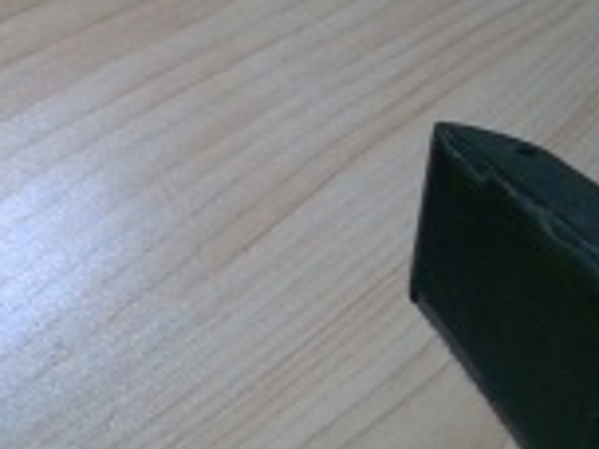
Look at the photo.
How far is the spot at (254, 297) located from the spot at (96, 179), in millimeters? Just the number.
42

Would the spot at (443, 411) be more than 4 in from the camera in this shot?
Yes

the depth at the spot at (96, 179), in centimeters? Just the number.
17.9

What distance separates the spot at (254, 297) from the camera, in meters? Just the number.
0.184

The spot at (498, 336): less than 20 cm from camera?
Yes

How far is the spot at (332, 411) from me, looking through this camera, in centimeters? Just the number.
18.0

